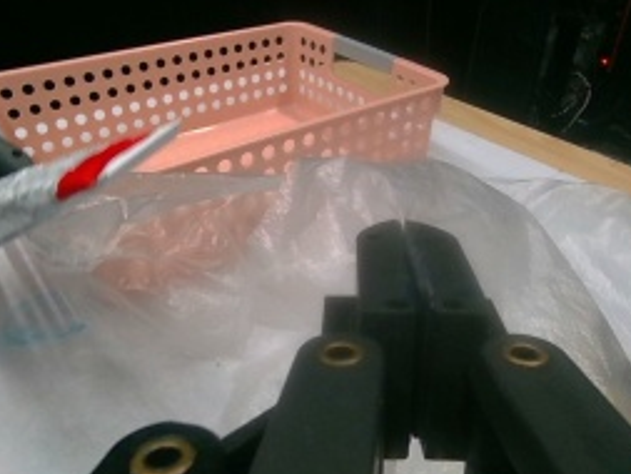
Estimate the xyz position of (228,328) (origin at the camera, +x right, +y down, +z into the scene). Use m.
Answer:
(-0.047, 0.050, 0.300)

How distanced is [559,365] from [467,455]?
0.02 metres

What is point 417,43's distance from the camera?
4.969 feet

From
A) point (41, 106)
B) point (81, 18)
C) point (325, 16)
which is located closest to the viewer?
point (41, 106)

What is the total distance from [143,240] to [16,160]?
0.12 meters

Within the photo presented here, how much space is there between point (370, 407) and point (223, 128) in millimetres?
489

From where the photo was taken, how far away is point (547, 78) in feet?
5.57

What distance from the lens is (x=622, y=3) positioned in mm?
1673

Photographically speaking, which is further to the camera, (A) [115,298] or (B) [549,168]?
(B) [549,168]

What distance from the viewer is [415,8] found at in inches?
57.91

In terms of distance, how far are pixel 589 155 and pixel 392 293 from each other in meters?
0.50

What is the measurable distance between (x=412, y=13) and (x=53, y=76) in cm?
125.1

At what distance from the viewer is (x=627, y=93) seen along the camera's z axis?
1732mm

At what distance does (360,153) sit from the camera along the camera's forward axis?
386 mm

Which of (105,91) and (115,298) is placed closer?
(115,298)

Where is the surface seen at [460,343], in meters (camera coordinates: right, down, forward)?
(0.021, 0.016, 0.078)

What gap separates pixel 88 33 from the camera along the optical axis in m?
1.11

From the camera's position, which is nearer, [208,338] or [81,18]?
[208,338]

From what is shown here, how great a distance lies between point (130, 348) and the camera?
299 mm

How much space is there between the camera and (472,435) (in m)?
0.08

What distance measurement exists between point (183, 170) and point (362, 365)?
0.822 ft

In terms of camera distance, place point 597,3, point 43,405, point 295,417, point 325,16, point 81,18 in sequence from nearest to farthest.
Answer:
1. point 295,417
2. point 43,405
3. point 81,18
4. point 325,16
5. point 597,3

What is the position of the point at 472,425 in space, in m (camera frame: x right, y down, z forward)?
(0.023, 0.028, 0.077)
